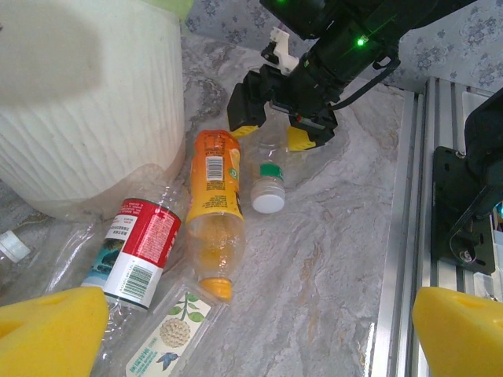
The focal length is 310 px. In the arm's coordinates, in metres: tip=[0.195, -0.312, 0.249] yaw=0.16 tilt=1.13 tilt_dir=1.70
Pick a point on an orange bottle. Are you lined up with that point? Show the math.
Orange bottle: pixel (212, 204)
Spot straight below the gripper: below the picture
Error right in the picture ≈ -0.040 m
Error up in the picture ≈ 0.156 m
Picture right, in the arm's axes = (cos(yaw), sin(yaw)) = (cos(0.16), sin(0.16)) = (0.987, 0.159)
Picture up, in the arm's axes = (-sin(yaw), cos(yaw)) = (-0.159, 0.987)
Move = error right × picture right + error up × picture up = -0.040 × (0.987, 0.159) + 0.156 × (-0.159, 0.987) = (-0.064, 0.148) m
Goal = tip + move = (0.195, -0.312) + (-0.064, 0.148) = (0.131, -0.164) m
Distance to move = √((-0.064)² + 0.148²) = 0.161 m
Lined up (within 0.02 m)? 0.161 ≥ 0.02, so no
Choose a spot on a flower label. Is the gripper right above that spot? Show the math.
Flower label: pixel (169, 334)
Spot straight below the gripper: below the picture
Error right in the picture ≈ -0.063 m
Error up in the picture ≈ 0.031 m
Picture right, in the arm's axes = (cos(yaw), sin(yaw)) = (cos(0.16), sin(0.16)) = (0.987, 0.159)
Picture up, in the arm's axes = (-sin(yaw), cos(yaw)) = (-0.159, 0.987)
Move = error right × picture right + error up × picture up = -0.063 × (0.987, 0.159) + 0.031 × (-0.159, 0.987) = (-0.067, 0.021) m
Goal = tip + move = (0.195, -0.312) + (-0.067, 0.021) = (0.128, -0.291) m
Distance to move = √((-0.067)² + 0.021²) = 0.070 m
Lined up (within 0.02 m)? 0.070 ≥ 0.02, so no
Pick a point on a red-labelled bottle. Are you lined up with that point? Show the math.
Red-labelled bottle: pixel (134, 247)
Spot straight below the gripper: below the picture
Error right in the picture ≈ -0.103 m
Error up in the picture ≈ 0.100 m
Picture right, in the arm's axes = (cos(yaw), sin(yaw)) = (cos(0.16), sin(0.16)) = (0.987, 0.159)
Picture up, in the arm's axes = (-sin(yaw), cos(yaw)) = (-0.159, 0.987)
Move = error right × picture right + error up × picture up = -0.103 × (0.987, 0.159) + 0.100 × (-0.159, 0.987) = (-0.118, 0.082) m
Goal = tip + move = (0.195, -0.312) + (-0.118, 0.082) = (0.077, -0.230) m
Distance to move = √((-0.118)² + 0.082²) = 0.144 m
Lined up (within 0.02 m)? 0.144 ≥ 0.02, so no
